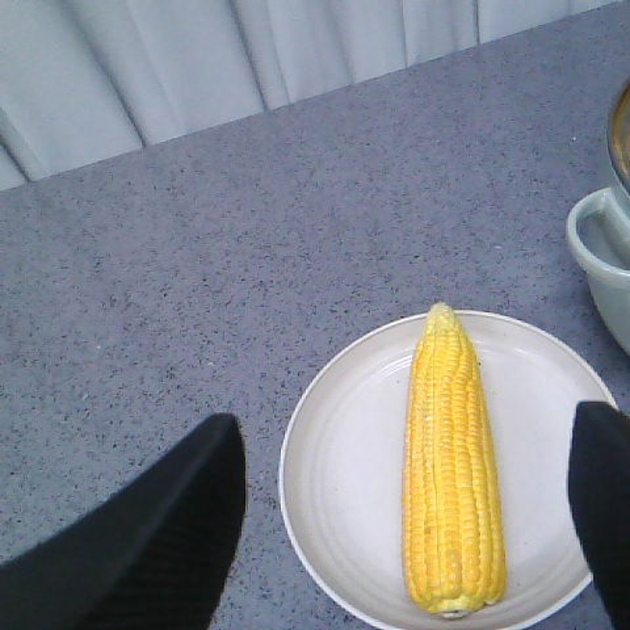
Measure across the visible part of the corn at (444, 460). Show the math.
Physical span ≈ 4.9 cm
Opposite edges: (404, 464), (494, 456)
Apparent span = √((494 - 404)² + (464 - 456)²) = 90 px
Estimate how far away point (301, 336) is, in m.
0.47
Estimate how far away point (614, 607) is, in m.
0.10
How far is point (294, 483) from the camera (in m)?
0.37
